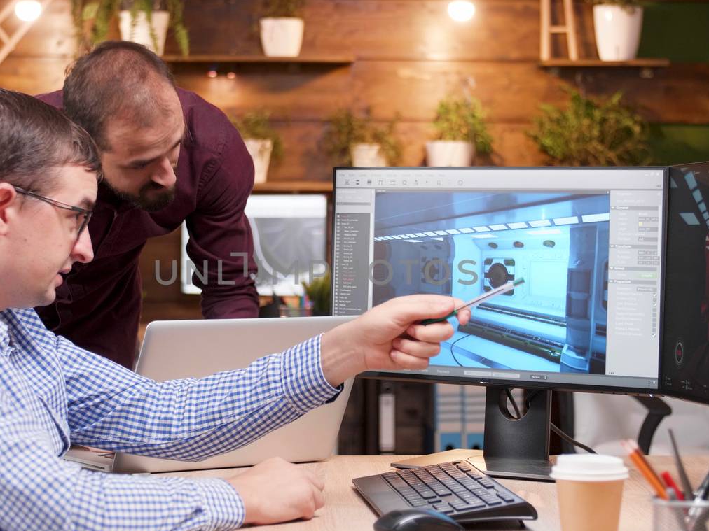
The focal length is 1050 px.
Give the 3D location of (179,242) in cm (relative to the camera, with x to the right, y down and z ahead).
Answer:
(-74, -10, 443)

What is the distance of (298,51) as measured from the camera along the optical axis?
4.35m

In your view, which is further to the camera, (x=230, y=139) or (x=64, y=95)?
(x=230, y=139)

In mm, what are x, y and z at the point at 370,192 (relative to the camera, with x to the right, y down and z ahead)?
(27, -120, 1722)

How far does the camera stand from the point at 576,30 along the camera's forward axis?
4.53 m

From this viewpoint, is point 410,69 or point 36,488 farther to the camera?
point 410,69

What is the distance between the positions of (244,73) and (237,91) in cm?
8

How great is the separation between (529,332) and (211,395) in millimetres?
511

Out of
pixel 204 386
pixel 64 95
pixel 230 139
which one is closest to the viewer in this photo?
pixel 204 386

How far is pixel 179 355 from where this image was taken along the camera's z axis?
1596mm

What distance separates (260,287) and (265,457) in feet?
8.85

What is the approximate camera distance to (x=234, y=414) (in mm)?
1430

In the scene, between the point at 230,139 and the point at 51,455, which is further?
the point at 230,139

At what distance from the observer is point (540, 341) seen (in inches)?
64.6

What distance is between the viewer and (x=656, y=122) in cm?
458

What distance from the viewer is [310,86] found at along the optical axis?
176 inches

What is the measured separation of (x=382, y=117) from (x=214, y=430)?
319 cm

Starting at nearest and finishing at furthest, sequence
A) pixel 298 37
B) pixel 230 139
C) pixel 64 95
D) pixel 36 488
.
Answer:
pixel 36 488 < pixel 64 95 < pixel 230 139 < pixel 298 37

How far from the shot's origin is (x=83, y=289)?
96.6 inches

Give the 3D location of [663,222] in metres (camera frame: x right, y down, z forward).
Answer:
(0.46, -0.06, 1.58)

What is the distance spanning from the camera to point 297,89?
4461 mm

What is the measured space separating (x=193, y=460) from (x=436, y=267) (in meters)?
0.49

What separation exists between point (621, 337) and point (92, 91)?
1054 mm
